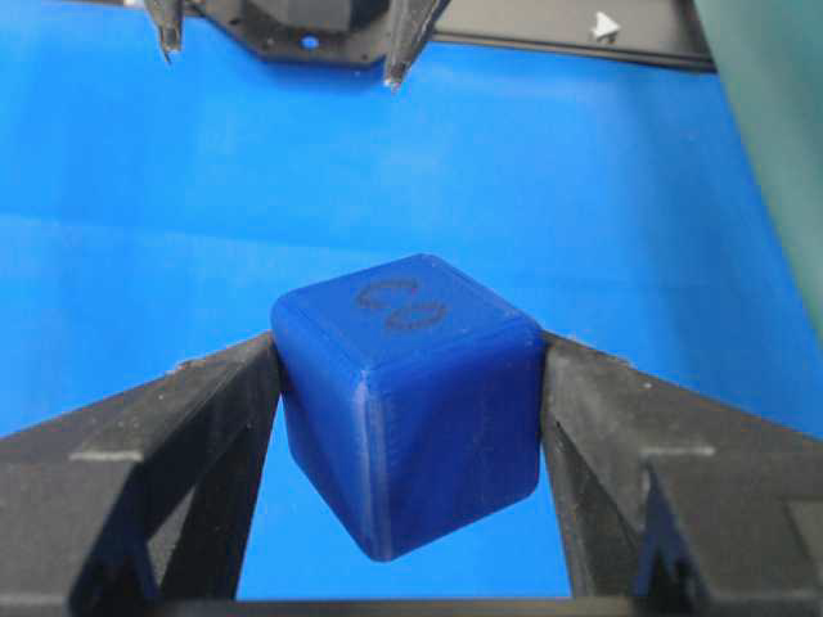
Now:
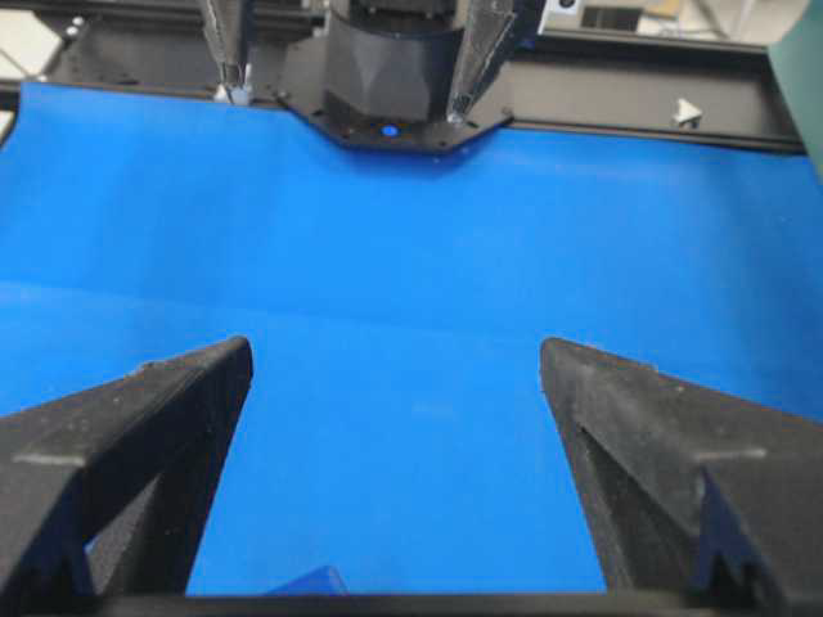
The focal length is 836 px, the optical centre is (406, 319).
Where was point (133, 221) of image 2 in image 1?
[44, 139]
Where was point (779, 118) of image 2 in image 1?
[693, 35]
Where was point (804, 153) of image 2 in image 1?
[714, 71]
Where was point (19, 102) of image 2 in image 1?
out of view
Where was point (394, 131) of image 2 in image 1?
[314, 43]
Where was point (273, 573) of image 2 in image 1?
hidden
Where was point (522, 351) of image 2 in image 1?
hidden
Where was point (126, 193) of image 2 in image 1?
[35, 108]
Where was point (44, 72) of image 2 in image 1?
out of view
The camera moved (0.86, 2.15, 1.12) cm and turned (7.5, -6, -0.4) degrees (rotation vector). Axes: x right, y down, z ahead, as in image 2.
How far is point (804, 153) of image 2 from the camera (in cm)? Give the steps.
Same point in image 1: (714, 71)
Lens distortion: small
Corrected for the turn = (714, 71) rotated by (-7.5, 6, 0.4) degrees = (808, 180)
Parallax in y = 180 - 153 = 27 px
Pixels from centre = 180 - 319 = -139 px
Depth = (focal length × move down - pixels from centre × move ahead) / parallax = (836 × 2.15 - (-139) × 1.12) / 27 = (1797.4 - (-155.68)) / 27 = 1953.08 / 27 = 72.3 cm
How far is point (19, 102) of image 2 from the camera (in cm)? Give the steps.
Same point in image 1: out of view, so can't triangulate
Estimated depth ≈ 69.6 cm
